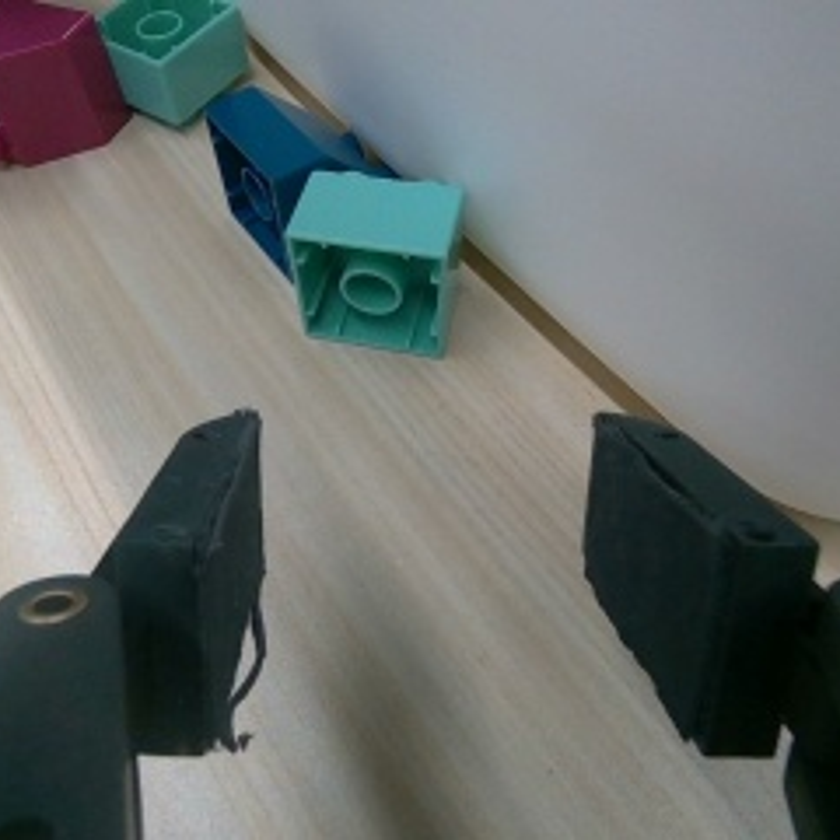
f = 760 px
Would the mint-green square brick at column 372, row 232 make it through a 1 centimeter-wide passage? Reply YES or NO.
NO
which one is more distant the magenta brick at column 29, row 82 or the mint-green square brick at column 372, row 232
the magenta brick
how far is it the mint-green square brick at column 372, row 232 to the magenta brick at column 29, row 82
roughly 11.1 centimeters
